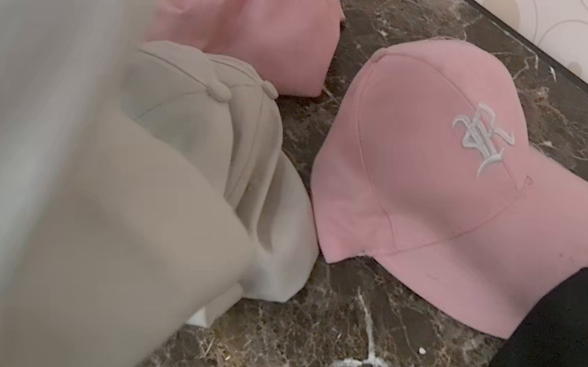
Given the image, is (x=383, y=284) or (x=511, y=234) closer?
(x=511, y=234)

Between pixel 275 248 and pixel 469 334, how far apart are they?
5.32 inches

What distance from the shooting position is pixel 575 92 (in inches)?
16.61

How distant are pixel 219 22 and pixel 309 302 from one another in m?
0.231

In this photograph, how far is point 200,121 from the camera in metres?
0.300

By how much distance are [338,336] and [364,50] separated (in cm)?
26.8

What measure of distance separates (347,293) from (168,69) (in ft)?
0.565

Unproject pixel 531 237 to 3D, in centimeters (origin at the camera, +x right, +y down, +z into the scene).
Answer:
(15.7, 3.5, 29.9)

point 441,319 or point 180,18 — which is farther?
point 180,18

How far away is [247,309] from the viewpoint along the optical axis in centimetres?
34.2

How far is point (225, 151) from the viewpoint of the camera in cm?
29.6

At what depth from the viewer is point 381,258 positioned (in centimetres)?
33.7

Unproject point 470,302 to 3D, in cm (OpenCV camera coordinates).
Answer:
(11.5, 7.4, 30.8)

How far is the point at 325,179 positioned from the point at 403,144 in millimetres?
65

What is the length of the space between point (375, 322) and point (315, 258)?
0.184ft

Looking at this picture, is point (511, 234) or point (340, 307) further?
point (340, 307)

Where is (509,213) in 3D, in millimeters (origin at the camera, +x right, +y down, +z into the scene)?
(145, 21, 309)

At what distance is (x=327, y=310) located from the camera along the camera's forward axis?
33.4 cm

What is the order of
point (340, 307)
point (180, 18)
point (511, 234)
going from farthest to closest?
point (180, 18)
point (340, 307)
point (511, 234)

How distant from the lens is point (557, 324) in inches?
9.97

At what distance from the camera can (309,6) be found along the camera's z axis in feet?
1.383

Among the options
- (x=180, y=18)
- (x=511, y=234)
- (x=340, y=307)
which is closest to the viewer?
(x=511, y=234)

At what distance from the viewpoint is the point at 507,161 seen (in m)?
0.312
